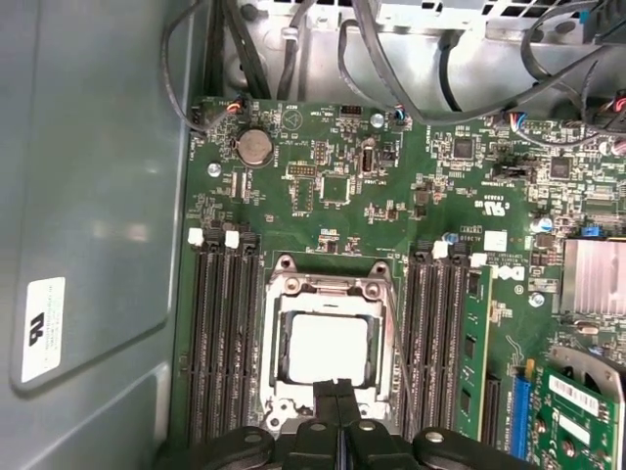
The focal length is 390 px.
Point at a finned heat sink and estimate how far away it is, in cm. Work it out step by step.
Pixel: (592, 275)
Opposite edges: (593, 313), (595, 240)
Size in pixels = sqrt((595 - 593)^2 + (313 - 240)^2) = 73 px
Physical size: about 4.1 cm
Depth = focal length * physical size / size in pixels = 390 * 4.1 / 73 = 21.9 cm
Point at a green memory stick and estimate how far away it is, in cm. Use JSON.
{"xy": [476, 324], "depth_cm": 20.5}
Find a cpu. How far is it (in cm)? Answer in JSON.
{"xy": [328, 345], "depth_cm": 22.0}
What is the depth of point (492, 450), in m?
0.096
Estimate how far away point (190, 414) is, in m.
0.227
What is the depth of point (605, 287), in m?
0.215
